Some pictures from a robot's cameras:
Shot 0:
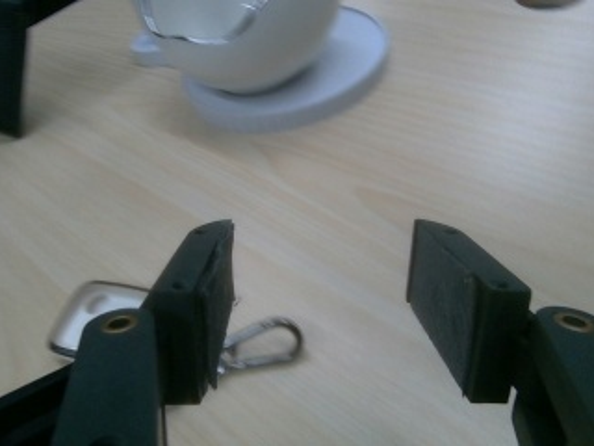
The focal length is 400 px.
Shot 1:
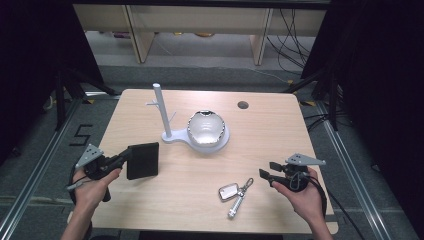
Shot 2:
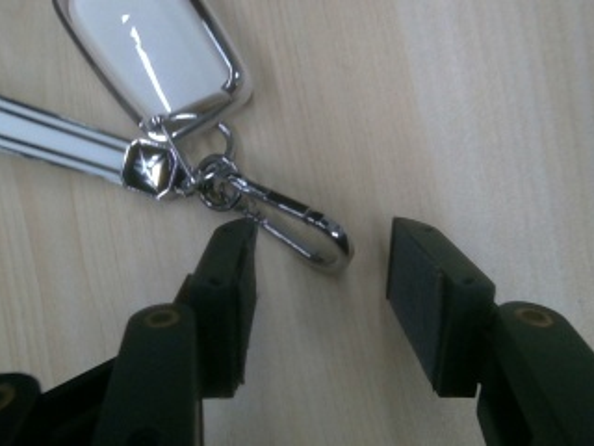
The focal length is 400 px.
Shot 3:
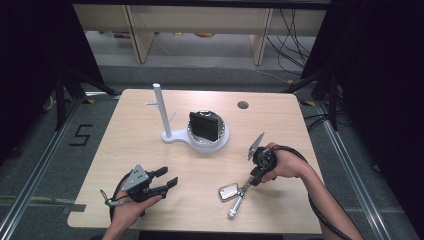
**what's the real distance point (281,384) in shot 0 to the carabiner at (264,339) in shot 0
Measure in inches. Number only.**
0.9

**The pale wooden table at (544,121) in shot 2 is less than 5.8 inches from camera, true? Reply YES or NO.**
YES

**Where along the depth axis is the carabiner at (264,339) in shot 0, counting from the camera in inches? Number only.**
7.3

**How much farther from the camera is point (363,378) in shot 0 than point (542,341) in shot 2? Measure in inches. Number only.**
4.1

